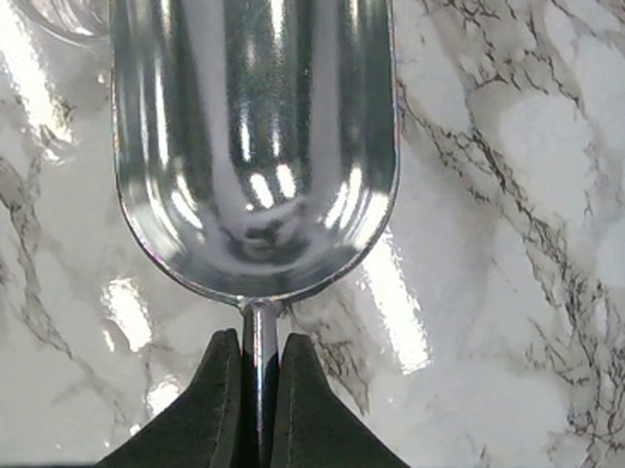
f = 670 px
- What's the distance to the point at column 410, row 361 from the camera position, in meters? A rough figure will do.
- 0.33 meters, roughly.
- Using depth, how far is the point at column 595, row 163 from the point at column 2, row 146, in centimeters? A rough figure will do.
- Just about 28 centimeters.
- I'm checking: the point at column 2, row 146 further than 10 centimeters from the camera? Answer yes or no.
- yes
